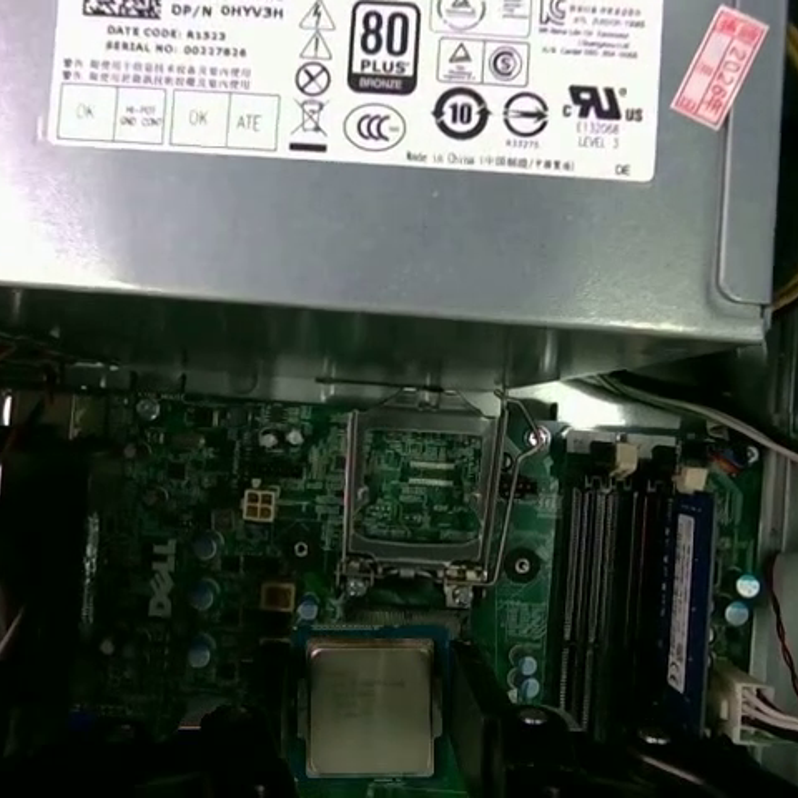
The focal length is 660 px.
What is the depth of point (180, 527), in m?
0.225
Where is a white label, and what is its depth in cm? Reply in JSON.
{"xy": [527, 87], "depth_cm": 8.4}
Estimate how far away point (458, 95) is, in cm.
8.4
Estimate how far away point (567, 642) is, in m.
0.221
